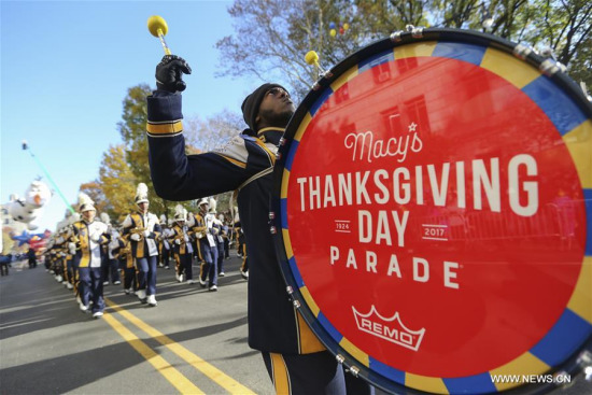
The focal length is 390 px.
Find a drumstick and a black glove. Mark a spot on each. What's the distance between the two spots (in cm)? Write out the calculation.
Drumstick: pixel (159, 30), depth ≈ 180.4 cm
Black glove: pixel (171, 73), depth ≈ 165.2 cm
Difference across the image ≈ 26.7 cm
Depth difference = 180.4 - 165.2 = 15.2 cm
Distance = sqrt(difference across the image^2 + depth difference^2) = sqrt(26.7^2 + 15.2^2) = 30.7 cm
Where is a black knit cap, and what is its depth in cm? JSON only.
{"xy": [255, 104], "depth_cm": 195.3}
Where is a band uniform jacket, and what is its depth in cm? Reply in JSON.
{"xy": [252, 205], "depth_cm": 175.6}
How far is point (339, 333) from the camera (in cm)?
144.4
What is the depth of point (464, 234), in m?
1.137
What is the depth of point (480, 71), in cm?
109.1
